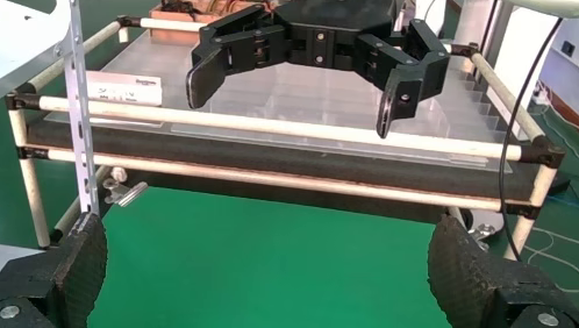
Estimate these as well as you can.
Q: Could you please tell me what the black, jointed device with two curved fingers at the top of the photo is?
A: A robotic gripper
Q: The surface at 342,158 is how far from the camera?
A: 107.7 cm
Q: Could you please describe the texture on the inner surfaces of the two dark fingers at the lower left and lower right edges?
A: They have a dark, finely textured surface that looks rough or mesh-like.
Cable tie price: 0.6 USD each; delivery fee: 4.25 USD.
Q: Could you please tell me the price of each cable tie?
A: Each cable tie costs 0.6 USD.
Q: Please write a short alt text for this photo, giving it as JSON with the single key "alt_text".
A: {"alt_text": "A black robotic gripper hangs above a rack framed with pale pipes, with a green surface in the foreground."}
